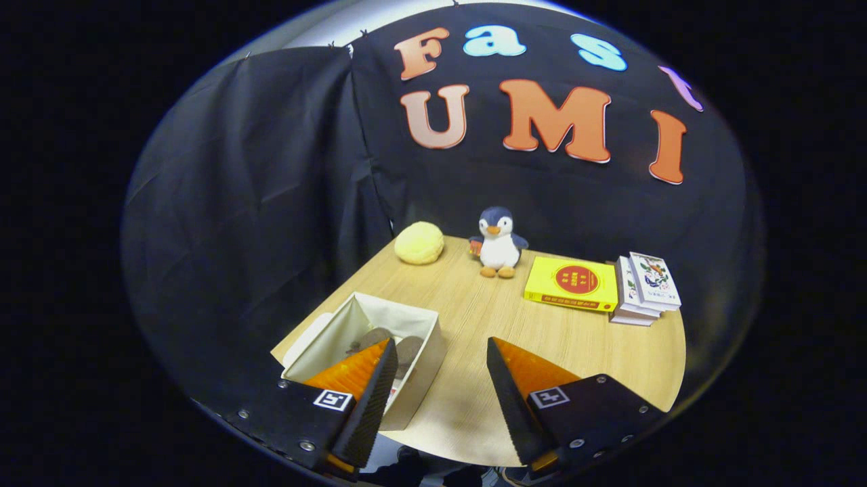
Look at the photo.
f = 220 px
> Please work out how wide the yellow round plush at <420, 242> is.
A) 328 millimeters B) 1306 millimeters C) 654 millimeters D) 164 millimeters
D) 164 millimeters
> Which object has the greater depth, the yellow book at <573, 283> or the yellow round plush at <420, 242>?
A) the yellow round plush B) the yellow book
A) the yellow round plush
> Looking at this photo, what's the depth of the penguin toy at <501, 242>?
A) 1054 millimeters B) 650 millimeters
B) 650 millimeters
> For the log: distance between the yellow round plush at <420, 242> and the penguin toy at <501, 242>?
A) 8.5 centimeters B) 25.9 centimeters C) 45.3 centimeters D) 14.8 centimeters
B) 25.9 centimeters
